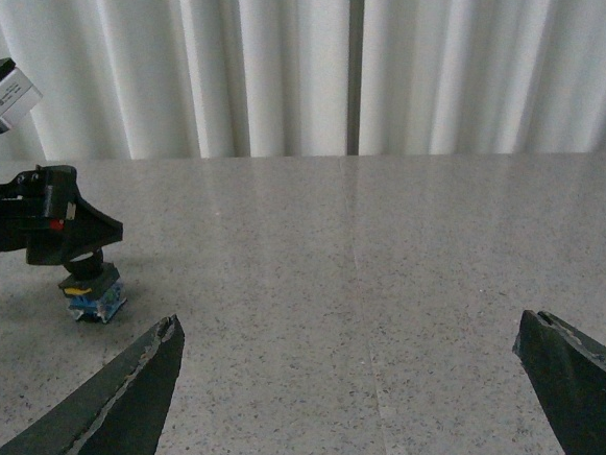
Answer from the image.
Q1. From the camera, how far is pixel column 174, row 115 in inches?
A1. 27.2 inches.

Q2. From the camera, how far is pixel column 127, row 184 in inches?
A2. 23.1 inches.

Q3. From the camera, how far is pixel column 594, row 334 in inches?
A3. 12.4 inches.

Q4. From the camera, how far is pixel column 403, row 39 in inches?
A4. 24.2 inches.

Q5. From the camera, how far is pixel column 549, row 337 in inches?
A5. 3.5 inches.

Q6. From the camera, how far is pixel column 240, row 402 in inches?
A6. 10.6 inches.

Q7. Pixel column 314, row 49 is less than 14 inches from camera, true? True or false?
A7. False.

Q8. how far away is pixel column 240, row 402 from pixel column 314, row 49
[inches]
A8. 20.5 inches.

